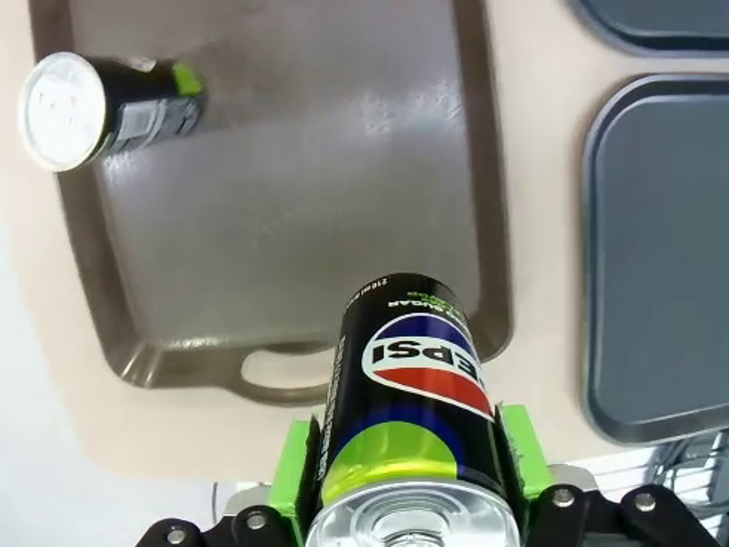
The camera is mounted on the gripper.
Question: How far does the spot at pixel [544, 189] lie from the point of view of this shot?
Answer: Its depth is about 31.9 centimeters.

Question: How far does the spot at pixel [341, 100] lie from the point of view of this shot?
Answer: Its depth is about 31.0 centimeters.

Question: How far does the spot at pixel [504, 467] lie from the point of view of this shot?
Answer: Its depth is about 11.3 centimeters.

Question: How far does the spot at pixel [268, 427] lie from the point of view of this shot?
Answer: Its depth is about 39.6 centimeters.

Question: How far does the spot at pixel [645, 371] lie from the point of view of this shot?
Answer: Its depth is about 35.3 centimeters.

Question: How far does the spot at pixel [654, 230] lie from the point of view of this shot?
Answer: Its depth is about 31.9 centimeters.

